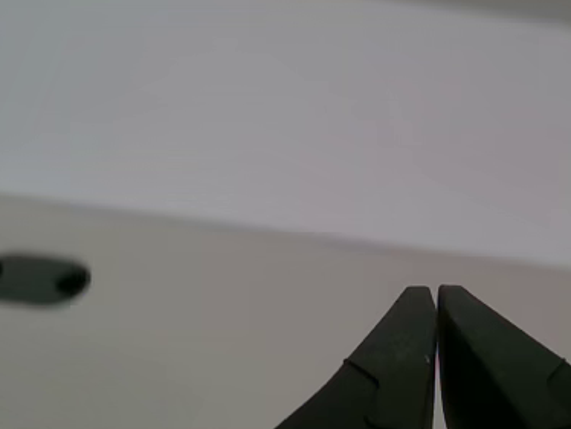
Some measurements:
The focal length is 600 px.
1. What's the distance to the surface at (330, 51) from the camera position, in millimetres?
477
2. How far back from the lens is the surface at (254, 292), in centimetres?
54
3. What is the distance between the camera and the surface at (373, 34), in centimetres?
47
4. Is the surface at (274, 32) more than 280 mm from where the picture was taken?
yes
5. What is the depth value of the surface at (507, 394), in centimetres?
6
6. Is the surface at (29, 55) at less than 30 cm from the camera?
no
